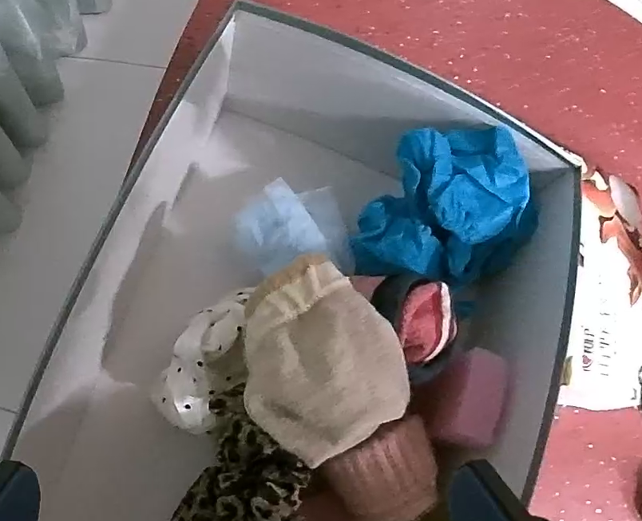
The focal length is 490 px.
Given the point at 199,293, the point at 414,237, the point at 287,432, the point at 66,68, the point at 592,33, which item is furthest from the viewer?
the point at 66,68

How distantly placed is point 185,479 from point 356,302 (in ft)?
0.446

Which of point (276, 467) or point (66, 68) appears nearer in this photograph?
point (276, 467)

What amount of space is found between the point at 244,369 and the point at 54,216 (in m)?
0.760

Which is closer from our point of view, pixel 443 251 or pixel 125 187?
pixel 125 187

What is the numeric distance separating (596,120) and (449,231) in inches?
11.37

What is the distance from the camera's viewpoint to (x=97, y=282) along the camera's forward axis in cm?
18.4

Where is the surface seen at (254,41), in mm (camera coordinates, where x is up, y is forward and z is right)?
(118, 244, -31)

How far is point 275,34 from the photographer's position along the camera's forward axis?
235 mm

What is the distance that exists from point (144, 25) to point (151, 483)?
1.052 meters

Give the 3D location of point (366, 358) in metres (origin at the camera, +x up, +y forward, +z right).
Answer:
(-0.035, 0.177, 0.017)

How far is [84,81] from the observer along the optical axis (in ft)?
2.962

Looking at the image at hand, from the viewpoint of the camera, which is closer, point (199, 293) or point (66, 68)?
point (199, 293)

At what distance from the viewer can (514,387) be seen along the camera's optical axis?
223 mm

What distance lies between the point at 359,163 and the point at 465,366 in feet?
0.500

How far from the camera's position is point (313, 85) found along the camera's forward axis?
26.5 cm

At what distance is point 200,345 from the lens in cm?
19.8

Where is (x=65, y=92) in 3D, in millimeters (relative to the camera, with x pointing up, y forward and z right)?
(367, 883, -511)

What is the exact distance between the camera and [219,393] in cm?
19.6

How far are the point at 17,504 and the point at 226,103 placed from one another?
0.888 feet

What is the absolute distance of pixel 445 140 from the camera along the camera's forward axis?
234 millimetres

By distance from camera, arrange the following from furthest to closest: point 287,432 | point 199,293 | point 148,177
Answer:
point 199,293 → point 148,177 → point 287,432

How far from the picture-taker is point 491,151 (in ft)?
0.799
